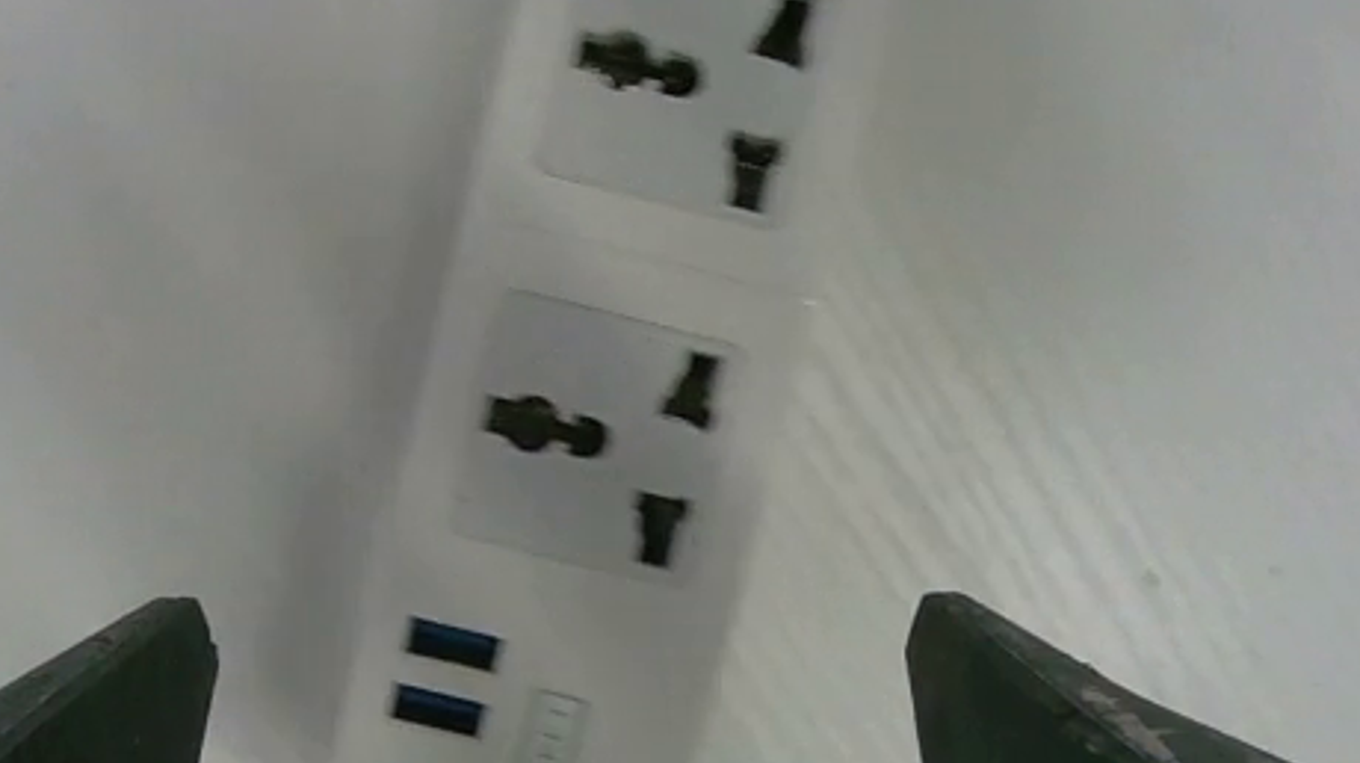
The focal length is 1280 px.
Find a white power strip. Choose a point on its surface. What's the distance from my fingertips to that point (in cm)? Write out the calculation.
Where the fingertips would meet: pixel (559, 623), depth ≈ 14.9 cm
White power strip: pixel (690, 57), depth ≈ 16.7 cm
Forward = object depth - fingertip depth = 16.7 - 14.9 = 1.8 cm
Right of the fingertips ≈ 1.7 cm
Down from the fingertips ≈ -7.2 cm
Total distance = √(forward² + right² + down²) = √(1.8² + 1.7² + (-7.2)²) = 7.6 cm
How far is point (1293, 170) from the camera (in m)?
0.20
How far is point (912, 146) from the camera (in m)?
0.20
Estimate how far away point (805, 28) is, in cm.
16.8
